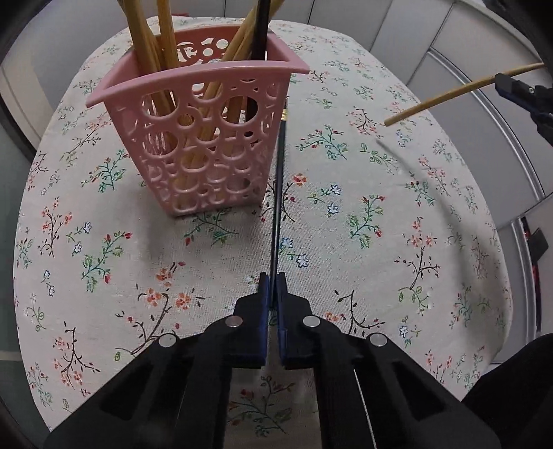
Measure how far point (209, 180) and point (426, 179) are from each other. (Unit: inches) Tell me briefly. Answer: My estimate is 8.6 inches.
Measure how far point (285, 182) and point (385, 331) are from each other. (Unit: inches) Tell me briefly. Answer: My estimate is 5.2 inches.
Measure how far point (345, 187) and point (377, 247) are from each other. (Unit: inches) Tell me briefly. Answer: My estimate is 2.2 inches.
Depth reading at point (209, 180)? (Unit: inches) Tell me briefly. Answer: Somewhere near 4.3 inches.
